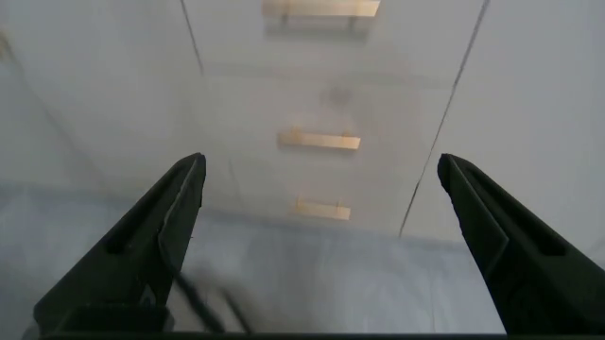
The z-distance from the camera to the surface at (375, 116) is 21 in.
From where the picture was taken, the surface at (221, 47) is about 19 in away.
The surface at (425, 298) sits 30 in from the camera.
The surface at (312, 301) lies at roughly 30 in from the camera.
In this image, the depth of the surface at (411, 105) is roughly 20 in.
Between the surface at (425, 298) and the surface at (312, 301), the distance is 11 in.
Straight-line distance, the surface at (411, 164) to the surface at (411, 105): 6 in.
